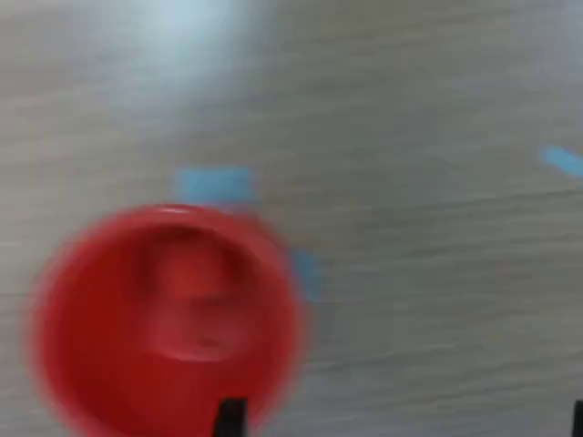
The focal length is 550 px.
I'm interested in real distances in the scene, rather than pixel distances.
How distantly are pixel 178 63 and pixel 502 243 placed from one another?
6.73 inches

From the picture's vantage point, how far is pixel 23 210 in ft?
0.880

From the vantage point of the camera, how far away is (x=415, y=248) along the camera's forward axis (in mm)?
264

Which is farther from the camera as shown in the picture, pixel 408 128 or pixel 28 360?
pixel 28 360

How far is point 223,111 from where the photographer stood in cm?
25.7

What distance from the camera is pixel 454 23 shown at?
24.6 cm

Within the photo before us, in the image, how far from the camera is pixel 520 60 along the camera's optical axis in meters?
0.247

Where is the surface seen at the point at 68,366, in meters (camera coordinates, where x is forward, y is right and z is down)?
(0.195, -0.077, 0.051)

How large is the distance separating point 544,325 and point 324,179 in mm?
126

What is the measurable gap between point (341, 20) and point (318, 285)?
0.122m

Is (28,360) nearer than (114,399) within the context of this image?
No

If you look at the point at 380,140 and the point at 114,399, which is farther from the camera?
the point at 380,140

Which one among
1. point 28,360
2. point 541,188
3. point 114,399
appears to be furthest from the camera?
point 28,360

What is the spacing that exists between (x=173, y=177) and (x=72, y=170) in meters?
0.048

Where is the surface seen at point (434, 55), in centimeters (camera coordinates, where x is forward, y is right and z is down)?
(24.8, 6.4, -7.3)

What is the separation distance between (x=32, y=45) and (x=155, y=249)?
10.7cm

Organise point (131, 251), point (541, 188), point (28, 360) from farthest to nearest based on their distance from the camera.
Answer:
1. point (28, 360)
2. point (541, 188)
3. point (131, 251)

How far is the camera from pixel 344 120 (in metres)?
0.255

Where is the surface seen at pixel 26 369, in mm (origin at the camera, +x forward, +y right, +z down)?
(282, -132, 75)

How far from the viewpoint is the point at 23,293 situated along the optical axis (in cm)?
27.6

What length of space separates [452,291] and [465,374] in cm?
4.3

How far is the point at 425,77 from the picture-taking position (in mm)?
250

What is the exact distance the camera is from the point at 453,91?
0.251 meters
